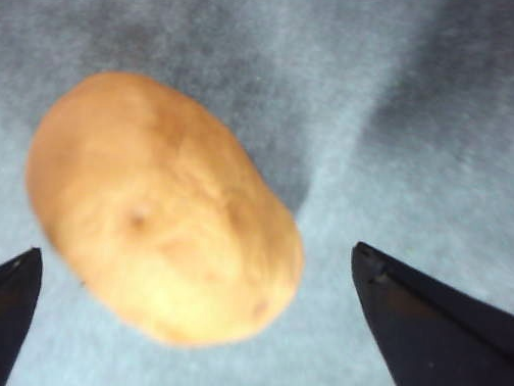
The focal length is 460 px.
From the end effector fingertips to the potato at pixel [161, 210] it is 0.03 m.
